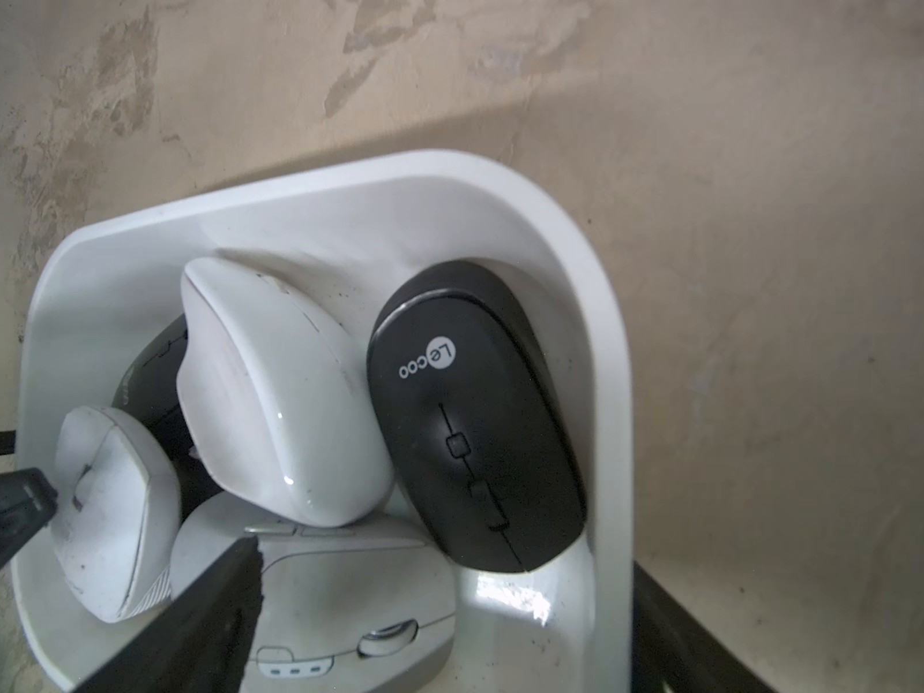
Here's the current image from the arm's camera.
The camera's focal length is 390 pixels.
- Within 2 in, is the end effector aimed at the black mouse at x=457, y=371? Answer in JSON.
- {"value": true}
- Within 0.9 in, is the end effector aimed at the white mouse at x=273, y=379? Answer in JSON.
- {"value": false}
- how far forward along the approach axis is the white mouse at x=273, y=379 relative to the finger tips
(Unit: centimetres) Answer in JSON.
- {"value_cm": 4.1}
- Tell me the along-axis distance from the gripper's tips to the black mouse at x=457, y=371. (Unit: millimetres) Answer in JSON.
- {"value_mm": 36}
